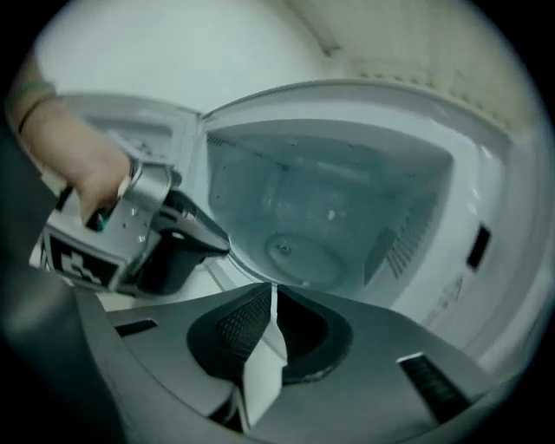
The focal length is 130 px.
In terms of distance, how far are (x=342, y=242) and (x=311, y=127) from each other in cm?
28.5

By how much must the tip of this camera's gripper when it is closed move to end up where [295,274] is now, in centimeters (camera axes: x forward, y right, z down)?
(11.5, 4.1, 4.3)

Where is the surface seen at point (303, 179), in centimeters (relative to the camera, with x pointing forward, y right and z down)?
(35.2, 7.5, -11.5)

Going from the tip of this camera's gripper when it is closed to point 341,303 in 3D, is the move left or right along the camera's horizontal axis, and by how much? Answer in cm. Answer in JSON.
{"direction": "right", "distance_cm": 4.8}

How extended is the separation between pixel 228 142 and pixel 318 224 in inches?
11.08

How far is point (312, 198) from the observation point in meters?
0.342

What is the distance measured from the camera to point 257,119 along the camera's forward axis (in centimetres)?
10.8

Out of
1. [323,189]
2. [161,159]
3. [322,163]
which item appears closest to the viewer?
[161,159]

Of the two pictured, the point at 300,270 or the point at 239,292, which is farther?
the point at 300,270

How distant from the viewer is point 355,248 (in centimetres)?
27.5

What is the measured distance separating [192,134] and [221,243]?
18.1 cm

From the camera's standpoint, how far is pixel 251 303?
0.079 meters

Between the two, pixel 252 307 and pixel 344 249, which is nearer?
pixel 252 307

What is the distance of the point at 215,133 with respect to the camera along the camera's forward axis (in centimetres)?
16.8

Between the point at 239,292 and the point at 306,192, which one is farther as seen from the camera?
the point at 306,192

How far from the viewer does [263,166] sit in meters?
0.316

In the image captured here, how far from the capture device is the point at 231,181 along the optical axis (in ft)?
0.900

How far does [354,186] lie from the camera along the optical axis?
0.865 feet

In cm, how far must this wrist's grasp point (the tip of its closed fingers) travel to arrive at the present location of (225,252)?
8.3

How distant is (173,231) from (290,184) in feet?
1.075

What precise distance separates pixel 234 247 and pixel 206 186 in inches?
4.94

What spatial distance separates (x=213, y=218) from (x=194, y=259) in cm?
14.5

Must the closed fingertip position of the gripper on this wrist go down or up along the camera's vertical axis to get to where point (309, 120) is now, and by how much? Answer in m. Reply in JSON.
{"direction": "up", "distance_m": 0.126}

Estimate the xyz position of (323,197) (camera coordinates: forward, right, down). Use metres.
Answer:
(0.325, 0.121, -0.060)

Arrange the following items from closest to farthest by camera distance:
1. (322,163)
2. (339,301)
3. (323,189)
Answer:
(339,301) < (322,163) < (323,189)

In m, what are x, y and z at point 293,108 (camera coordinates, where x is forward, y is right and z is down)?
(0.085, 0.014, -0.088)

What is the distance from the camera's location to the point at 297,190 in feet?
1.209
